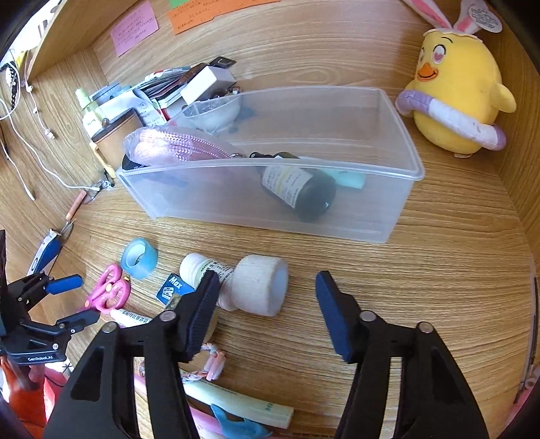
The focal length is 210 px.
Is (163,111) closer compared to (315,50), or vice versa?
(315,50)

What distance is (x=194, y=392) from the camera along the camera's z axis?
0.301 ft

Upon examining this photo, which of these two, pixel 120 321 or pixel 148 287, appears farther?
pixel 148 287

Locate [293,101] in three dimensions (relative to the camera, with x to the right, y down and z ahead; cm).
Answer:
(3.3, -14.7, 21.8)

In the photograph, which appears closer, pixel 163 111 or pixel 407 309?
pixel 407 309

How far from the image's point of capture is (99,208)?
0.299 m

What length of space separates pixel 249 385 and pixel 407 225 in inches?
6.79

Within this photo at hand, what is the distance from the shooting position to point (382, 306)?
0.117 meters

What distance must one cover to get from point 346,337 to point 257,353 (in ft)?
0.248

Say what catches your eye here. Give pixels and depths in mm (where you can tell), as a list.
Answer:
- white bandage roll (260, 287): 111 mm
- white pill bottle (195, 267): 138 mm
- pink cord bag (179, 145)
- dark bottle (300, 189): 126 mm
- yellow plush chick (455, 91)
- clear plastic bin (270, 216)

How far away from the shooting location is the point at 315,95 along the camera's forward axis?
0.664 feet

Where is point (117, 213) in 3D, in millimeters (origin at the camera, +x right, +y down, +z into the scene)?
(-232, -17, 267)

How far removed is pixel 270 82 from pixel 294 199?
29.4 centimetres

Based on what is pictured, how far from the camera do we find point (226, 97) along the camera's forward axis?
23.5 centimetres

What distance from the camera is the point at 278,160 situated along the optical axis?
0.373ft

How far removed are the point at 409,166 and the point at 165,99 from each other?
1.150 feet

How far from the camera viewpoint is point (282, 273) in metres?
0.125

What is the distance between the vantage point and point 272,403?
0.290ft
